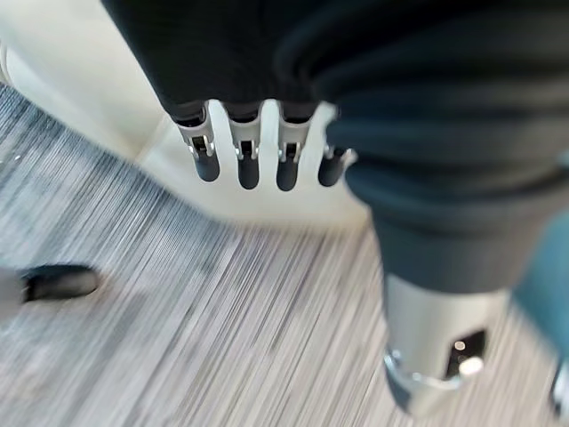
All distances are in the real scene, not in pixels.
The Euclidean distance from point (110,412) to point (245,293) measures 35.4cm.
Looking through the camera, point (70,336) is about 54.3cm away.
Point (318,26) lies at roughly 5.3cm from the camera.
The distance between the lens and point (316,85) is 6.7cm.
